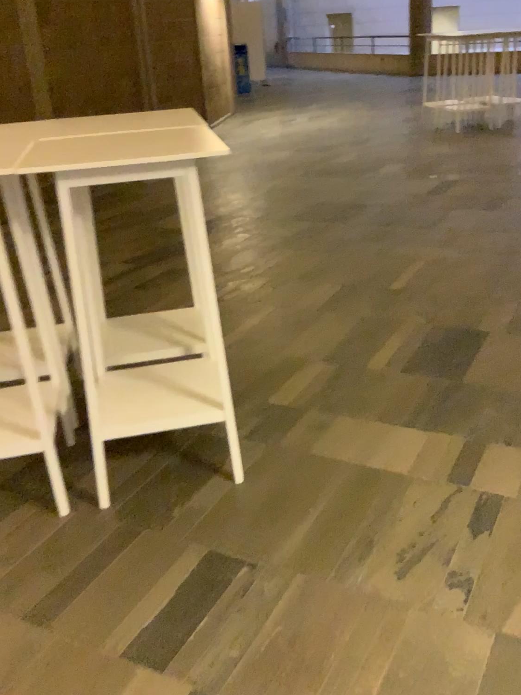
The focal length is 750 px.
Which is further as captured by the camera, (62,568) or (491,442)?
(491,442)

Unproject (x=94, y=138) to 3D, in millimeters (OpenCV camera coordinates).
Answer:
(-549, -690, 2456)

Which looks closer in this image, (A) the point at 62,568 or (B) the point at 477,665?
(B) the point at 477,665

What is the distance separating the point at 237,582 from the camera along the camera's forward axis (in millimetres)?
2211

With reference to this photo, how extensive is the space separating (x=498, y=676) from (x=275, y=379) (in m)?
1.78

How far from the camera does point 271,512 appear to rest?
250cm

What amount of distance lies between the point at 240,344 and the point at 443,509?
63.2 inches

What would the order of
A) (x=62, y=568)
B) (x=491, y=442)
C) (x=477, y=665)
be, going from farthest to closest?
1. (x=491, y=442)
2. (x=62, y=568)
3. (x=477, y=665)

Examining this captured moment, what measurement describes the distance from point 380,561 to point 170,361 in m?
1.18

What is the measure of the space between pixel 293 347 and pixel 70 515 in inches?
58.4

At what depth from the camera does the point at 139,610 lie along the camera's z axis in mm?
2143

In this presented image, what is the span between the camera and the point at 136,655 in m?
1.99

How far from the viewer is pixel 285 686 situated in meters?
1.86

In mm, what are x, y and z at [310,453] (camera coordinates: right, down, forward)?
(189, 395, 2821)

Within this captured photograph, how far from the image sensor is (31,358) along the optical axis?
8.31 feet

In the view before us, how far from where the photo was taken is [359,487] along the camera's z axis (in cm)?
259

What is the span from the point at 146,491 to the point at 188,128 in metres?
1.26

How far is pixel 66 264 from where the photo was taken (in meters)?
2.65

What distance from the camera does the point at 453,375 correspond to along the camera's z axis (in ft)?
10.8

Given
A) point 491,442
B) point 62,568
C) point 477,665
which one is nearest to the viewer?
point 477,665

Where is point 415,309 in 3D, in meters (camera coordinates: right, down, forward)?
(0.84, -0.21, 4.03)

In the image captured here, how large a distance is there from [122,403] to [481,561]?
131 cm
